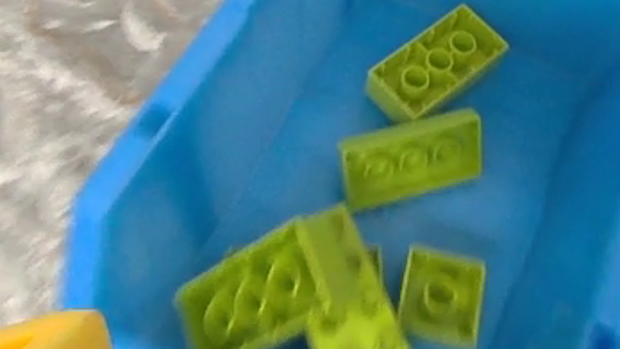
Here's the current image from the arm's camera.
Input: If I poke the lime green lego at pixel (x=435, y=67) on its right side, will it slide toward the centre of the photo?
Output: yes
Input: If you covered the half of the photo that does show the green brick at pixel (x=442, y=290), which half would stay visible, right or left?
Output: left
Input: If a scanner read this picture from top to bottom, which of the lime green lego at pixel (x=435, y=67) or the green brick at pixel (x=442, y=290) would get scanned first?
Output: the lime green lego
